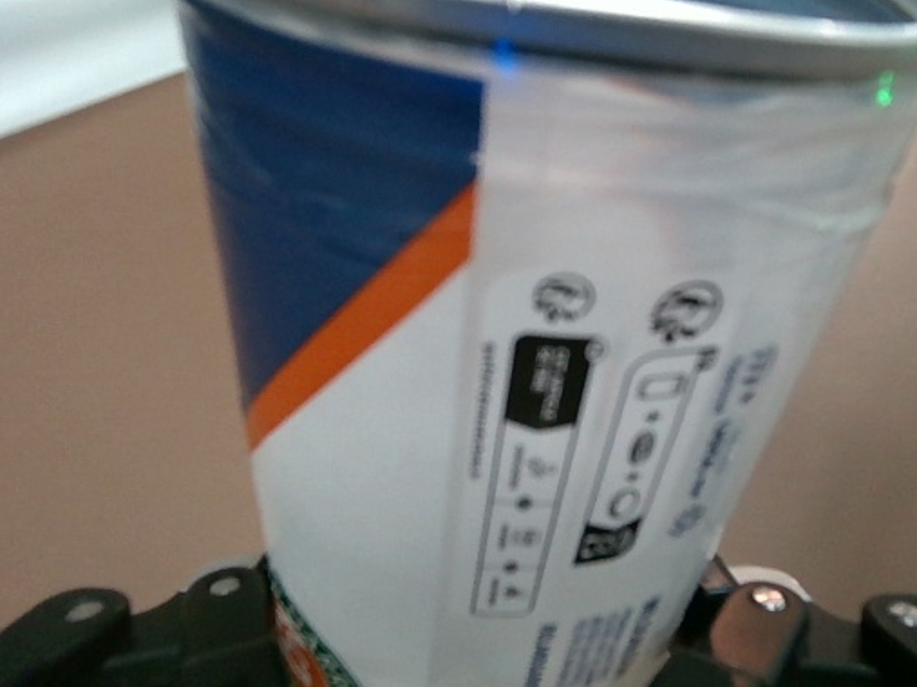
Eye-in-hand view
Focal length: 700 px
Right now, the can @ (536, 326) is 10.9 centimeters from the gripper tips.
